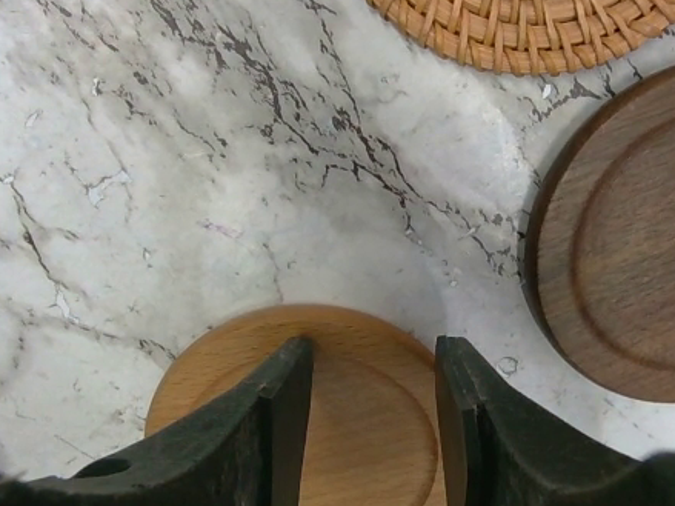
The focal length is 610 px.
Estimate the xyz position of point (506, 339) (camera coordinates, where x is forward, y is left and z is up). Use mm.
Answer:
(158, -45, -23)

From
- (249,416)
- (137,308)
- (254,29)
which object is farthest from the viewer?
(137,308)

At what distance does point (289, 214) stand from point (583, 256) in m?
0.072

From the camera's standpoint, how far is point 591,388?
0.162 metres

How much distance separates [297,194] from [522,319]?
6.6 centimetres

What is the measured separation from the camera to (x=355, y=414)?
0.161 m

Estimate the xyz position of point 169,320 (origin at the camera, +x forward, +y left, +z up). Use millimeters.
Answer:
(161, 43, -18)

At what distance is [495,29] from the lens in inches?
4.98

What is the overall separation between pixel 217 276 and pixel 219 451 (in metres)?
0.079

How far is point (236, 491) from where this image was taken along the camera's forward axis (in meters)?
0.079

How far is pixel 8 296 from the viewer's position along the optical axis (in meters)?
0.160

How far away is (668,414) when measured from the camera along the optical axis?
6.44 inches

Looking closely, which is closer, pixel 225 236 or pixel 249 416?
pixel 249 416

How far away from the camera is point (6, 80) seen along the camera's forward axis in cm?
14.2

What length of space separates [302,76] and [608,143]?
70 millimetres

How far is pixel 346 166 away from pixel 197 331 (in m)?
0.058

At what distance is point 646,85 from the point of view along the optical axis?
0.419 feet

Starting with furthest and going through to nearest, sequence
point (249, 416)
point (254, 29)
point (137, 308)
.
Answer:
point (137, 308) > point (254, 29) > point (249, 416)

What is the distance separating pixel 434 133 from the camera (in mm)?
140

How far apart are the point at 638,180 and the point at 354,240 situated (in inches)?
2.72

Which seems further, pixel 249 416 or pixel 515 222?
pixel 515 222

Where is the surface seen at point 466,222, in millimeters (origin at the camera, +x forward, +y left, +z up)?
(147, -32, 8)

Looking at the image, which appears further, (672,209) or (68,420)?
(68,420)
